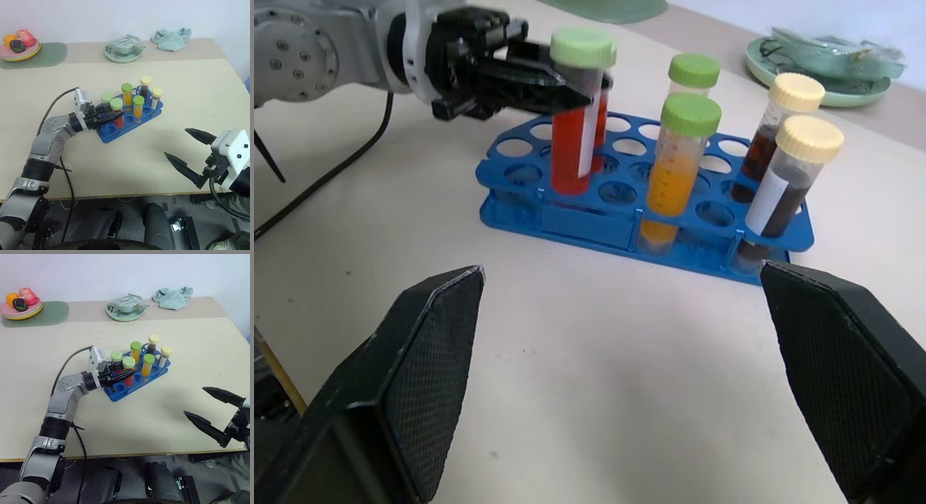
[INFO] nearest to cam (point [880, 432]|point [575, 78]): point [880, 432]
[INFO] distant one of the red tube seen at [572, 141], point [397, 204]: point [397, 204]
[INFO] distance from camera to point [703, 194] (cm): 30.3
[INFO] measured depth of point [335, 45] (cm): 24.7
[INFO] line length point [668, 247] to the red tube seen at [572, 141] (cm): 10.3
